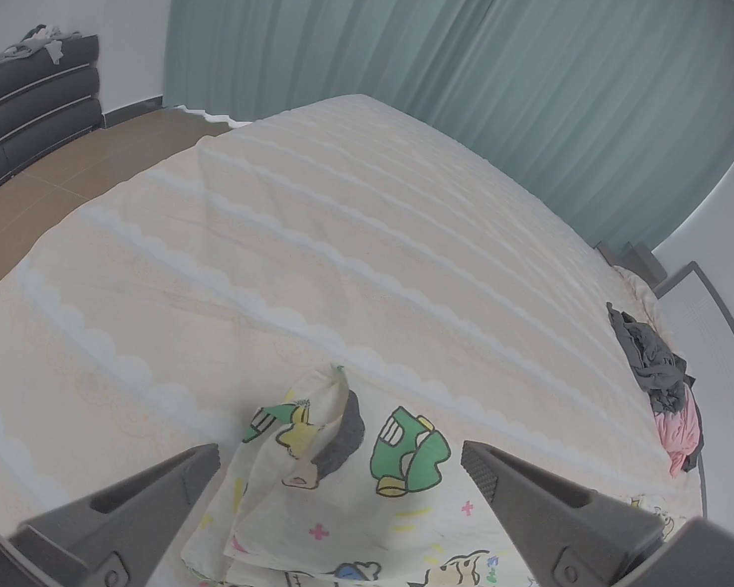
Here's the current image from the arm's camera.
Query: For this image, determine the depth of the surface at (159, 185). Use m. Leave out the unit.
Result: 0.188
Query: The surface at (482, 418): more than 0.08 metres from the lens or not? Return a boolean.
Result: true
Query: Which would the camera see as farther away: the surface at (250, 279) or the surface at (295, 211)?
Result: surface at (295, 211)
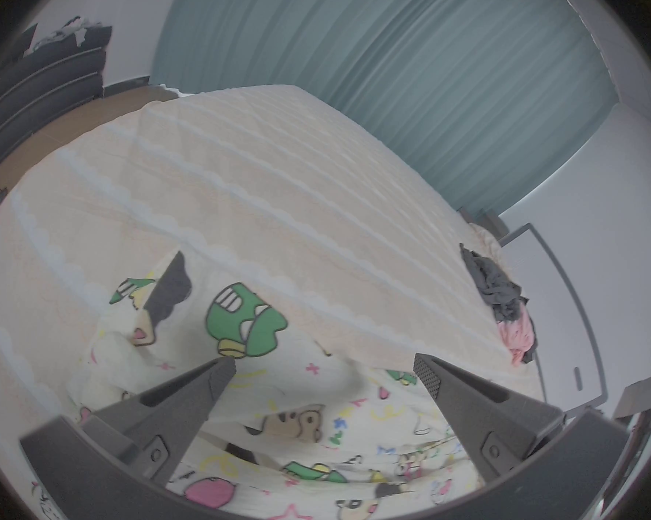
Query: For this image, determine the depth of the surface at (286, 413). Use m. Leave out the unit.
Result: 0.091
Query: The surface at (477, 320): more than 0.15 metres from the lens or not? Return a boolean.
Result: true
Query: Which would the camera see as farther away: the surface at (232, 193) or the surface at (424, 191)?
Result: surface at (424, 191)
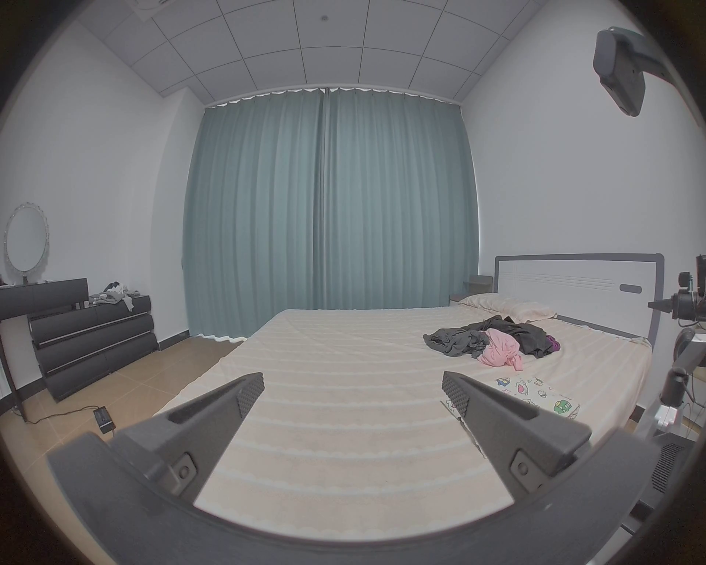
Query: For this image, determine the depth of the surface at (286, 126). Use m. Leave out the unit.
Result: 1.653
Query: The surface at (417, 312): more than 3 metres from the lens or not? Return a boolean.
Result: false
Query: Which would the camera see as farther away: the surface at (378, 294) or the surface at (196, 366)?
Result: surface at (378, 294)
